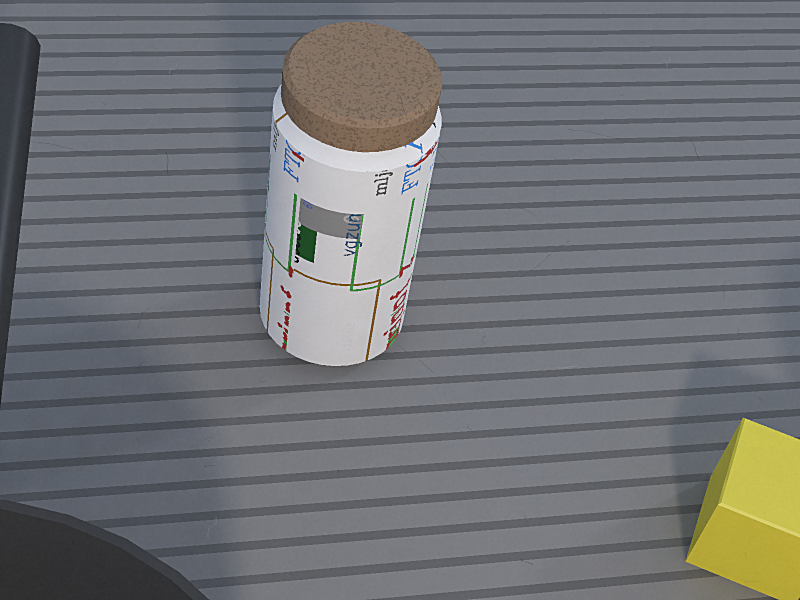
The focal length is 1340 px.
Estimate depth: the surface at (260, 311). Answer in cm.
Answer:
About 55.6 cm.
Estimate depth: the jar located at (347, 190). Answer in cm.
Answer:
About 46.7 cm.
Estimate depth: the surface at (261, 181). Answer in cm.
Answer:
About 61.5 cm.
Estimate depth: the surface at (378, 78). Answer in cm.
Answer:
About 46.2 cm.
